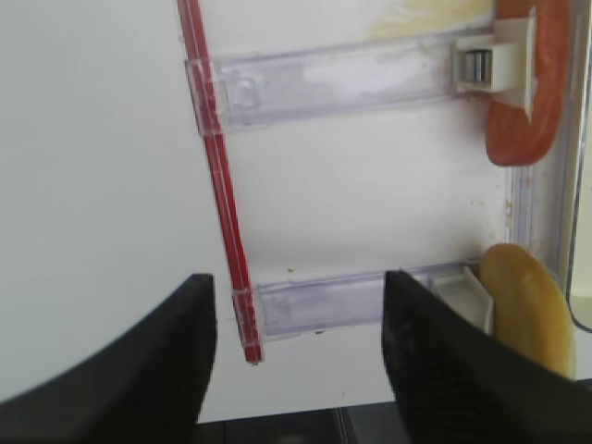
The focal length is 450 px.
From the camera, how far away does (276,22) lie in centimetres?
22.4

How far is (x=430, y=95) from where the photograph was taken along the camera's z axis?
239 mm

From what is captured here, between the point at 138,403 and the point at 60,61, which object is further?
the point at 60,61

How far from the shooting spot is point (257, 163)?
0.249 metres

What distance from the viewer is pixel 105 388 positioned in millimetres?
67

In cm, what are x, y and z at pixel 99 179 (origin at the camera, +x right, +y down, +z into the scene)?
(-10.8, -1.1, 24.9)

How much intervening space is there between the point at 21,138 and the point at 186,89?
0.299 feet

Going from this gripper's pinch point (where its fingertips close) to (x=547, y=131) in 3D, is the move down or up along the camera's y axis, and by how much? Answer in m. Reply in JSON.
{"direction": "up", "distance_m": 0.057}

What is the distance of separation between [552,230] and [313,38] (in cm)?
17.8

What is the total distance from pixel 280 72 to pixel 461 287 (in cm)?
15.7

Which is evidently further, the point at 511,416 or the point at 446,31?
the point at 446,31

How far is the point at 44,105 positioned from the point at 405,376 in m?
0.221

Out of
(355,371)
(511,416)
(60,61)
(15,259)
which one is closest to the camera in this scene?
(511,416)

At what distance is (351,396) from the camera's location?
1.016 ft

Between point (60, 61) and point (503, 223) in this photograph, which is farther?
point (503, 223)

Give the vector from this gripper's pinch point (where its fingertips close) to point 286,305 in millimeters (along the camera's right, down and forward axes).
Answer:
(-8, 38, 161)

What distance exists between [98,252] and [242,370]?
0.119 m

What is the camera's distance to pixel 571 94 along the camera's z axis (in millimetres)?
240

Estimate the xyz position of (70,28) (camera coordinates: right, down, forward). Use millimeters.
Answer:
(-110, -84, 222)

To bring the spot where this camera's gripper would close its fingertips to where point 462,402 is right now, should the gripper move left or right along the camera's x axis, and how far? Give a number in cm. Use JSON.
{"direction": "right", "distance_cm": 2.4}

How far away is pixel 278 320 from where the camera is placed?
0.938 feet

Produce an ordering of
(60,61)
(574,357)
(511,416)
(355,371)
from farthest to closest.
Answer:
(355,371), (60,61), (574,357), (511,416)

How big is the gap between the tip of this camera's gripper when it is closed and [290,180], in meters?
0.138

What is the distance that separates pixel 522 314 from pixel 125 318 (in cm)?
22.2

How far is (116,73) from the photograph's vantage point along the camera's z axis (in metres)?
0.230

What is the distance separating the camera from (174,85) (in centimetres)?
23.3

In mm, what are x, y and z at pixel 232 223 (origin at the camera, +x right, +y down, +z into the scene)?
(-37, 13, 261)
